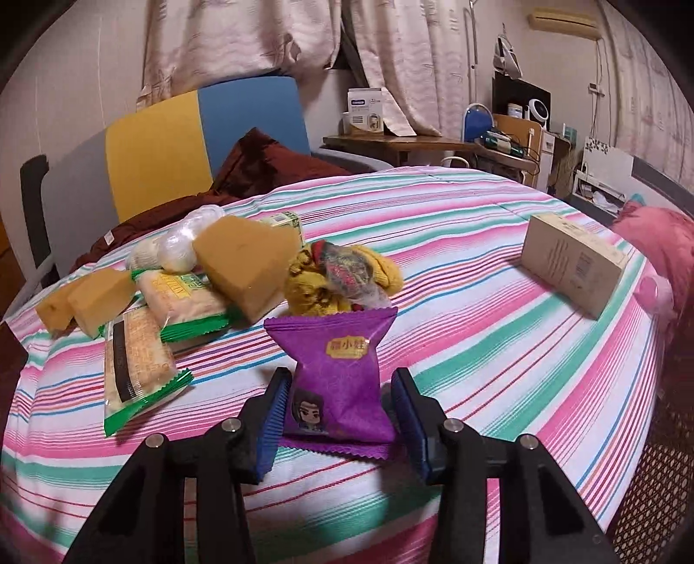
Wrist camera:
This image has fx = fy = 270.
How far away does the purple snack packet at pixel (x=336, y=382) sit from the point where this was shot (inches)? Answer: About 3.4 inches.
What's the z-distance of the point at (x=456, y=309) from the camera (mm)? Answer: About 162 millimetres.
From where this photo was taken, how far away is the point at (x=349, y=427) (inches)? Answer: About 3.4 inches.
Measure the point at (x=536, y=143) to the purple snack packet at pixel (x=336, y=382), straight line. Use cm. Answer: About 214.8 centimetres.
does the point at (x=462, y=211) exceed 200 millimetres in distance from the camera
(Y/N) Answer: Y.
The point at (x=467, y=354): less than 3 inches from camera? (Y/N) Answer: N.
